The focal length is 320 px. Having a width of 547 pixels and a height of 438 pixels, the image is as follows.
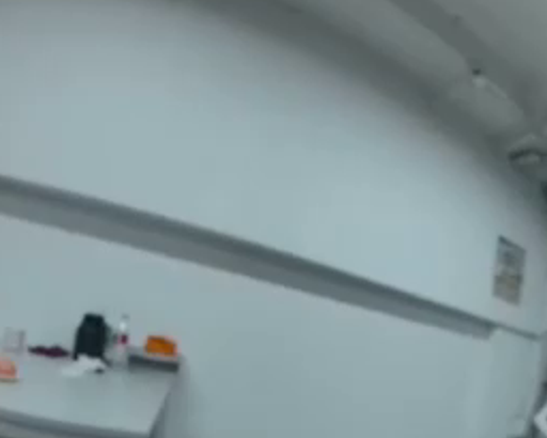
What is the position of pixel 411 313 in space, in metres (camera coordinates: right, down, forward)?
(0.895, 0.604, 1.952)

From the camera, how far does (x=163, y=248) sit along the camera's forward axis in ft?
5.735

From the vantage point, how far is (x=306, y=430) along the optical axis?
1.607 meters

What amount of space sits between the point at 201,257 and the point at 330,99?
1.227m

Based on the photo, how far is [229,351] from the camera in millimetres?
1662

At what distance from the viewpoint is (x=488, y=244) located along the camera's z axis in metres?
2.195

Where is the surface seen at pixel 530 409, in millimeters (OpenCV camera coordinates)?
(2177, 1591, 1835)

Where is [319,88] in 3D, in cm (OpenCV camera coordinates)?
(24.8, -82.9, 211.7)

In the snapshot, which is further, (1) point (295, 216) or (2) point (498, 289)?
(2) point (498, 289)

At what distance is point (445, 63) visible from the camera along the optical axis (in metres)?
2.124

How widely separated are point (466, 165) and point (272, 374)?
6.969 ft

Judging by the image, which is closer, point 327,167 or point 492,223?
point 327,167

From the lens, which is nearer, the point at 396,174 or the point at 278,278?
the point at 278,278

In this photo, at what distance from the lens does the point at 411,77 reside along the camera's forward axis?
2.364 metres

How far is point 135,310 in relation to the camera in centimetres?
163.3

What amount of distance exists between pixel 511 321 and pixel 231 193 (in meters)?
2.354

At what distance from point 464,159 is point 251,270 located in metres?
1.849

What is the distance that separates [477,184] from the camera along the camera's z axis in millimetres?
2303

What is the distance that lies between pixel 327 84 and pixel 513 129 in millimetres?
1615

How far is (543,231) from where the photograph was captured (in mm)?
2453

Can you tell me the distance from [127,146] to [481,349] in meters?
2.712
